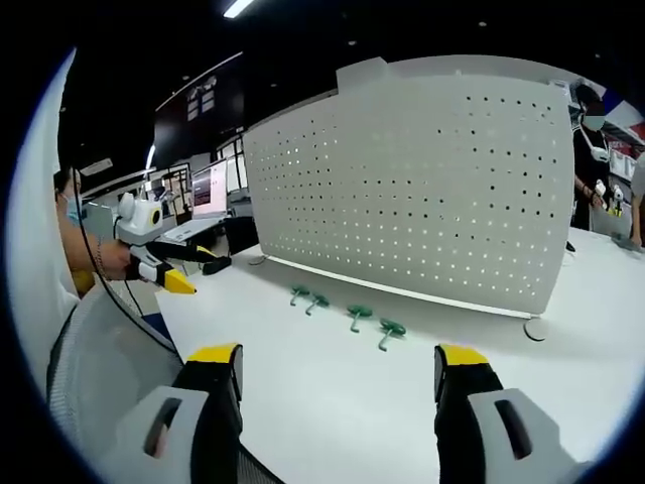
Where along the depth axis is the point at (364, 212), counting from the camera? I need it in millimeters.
approximately 372 mm
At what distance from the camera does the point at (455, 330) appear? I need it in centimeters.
approximately 27.0 cm
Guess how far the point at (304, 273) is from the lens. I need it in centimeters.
approximately 51.0 cm
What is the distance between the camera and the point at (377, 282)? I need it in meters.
approximately 0.409 m
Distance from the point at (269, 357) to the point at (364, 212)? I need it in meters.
approximately 0.284 m
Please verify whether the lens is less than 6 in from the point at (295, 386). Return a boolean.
false
